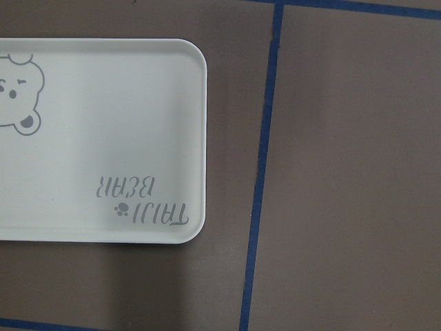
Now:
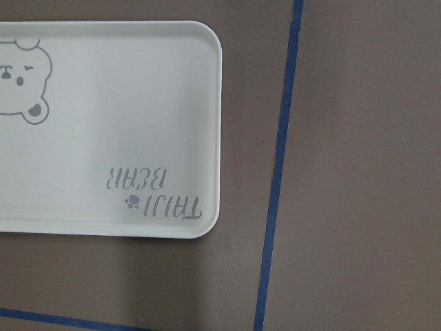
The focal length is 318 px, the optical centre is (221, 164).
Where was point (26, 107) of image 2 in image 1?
[18, 118]
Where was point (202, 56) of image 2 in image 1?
[188, 71]
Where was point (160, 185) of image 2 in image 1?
[149, 193]
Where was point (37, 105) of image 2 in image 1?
[29, 116]
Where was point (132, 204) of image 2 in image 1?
[121, 211]
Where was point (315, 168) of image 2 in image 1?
[295, 176]
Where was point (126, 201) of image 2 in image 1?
[115, 208]
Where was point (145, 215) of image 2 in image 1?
[134, 222]
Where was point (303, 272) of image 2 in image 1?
[285, 274]
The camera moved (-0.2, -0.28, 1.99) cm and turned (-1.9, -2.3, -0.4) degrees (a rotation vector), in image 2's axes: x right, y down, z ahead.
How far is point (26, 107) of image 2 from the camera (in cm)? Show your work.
Same point in image 1: (18, 118)
Lens distortion: small
Corrected for the turn = (18, 118) rotated by (1.9, 2.3, 0.4) degrees = (35, 107)
Shift in x = 35 - 26 = 9 px, too small to triangulate
Depth ≈ 34.7 cm
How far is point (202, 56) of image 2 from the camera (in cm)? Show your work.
Same point in image 1: (188, 71)
Lens distortion: small
Corrected for the turn = (188, 71) rotated by (1.9, 2.3, 0.4) degrees = (201, 60)
Shift in y = 60 - 56 = 4 px, too small to triangulate
Depth ≈ 33.2 cm
